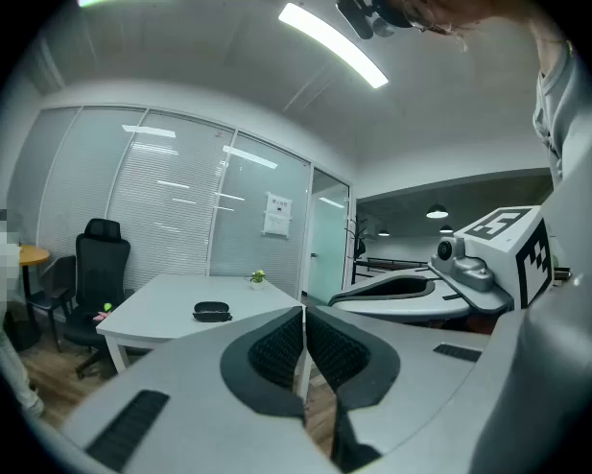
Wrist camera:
Checking the spot at (256,261) against the spot at (321,143), the one with less depth is the spot at (256,261).
The estimated depth of the spot at (329,201) from the camera is 2.18 metres.
The depth of the spot at (421,216) is 2.89 metres.
The camera sees the spot at (341,162) at a depth of 2.26 metres.
The spot at (285,268) lies at roughly 1.70 metres from the camera.
From where the picture was taken, the spot at (302,216) is about 1.84 metres away.
